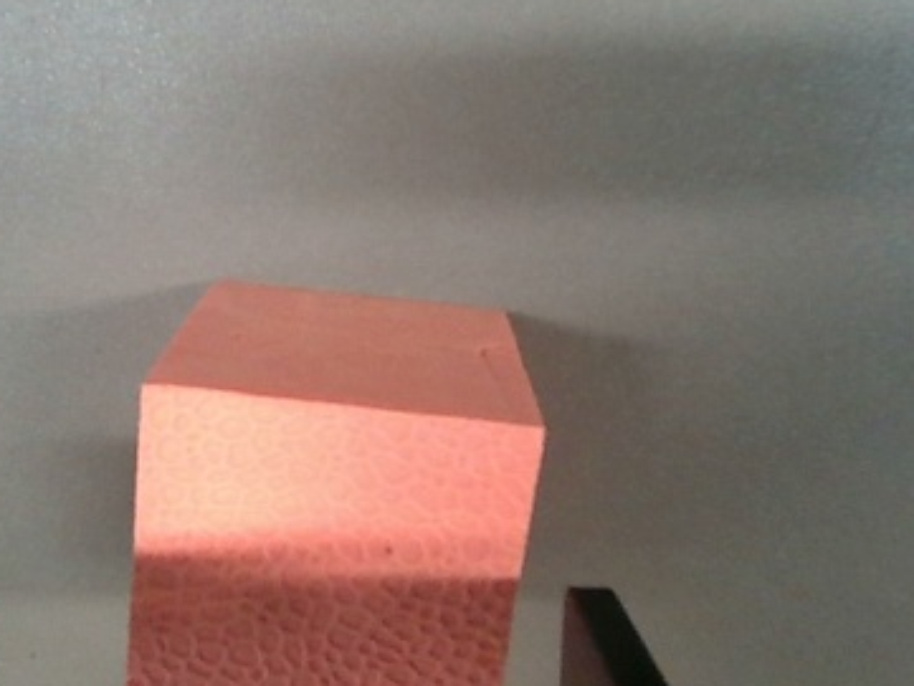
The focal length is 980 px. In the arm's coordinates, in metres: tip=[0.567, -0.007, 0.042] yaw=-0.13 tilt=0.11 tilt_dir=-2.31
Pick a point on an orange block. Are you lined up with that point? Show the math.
Orange block: pixel (338, 525)
Spot straight below the gripper: (275, 637)
Error right in the image ≈ 0.012 m
Error up in the image ≈ 0.027 m
Image right, in the arm's axes = (cos(yaw), sin(yaw)) = (cos(-0.13), sin(-0.13)) = (0.992, -0.130)
Image up, in the arm's axes = (-sin(yaw), cos(yaw)) = (0.130, 0.992)
Move = error right × image right + error up × image up = 0.012 × (0.992, -0.130) + 0.027 × (0.130, 0.992) = (0.015, 0.025) m
Goal = tip + move = (0.567, -0.007) + (0.015, 0.025) = (0.582, 0.018) m
Distance to move = √(0.015² + 0.025²) = 0.029 m
Lined up (within 0.02 m)? 0.029 ≥ 0.02, so no
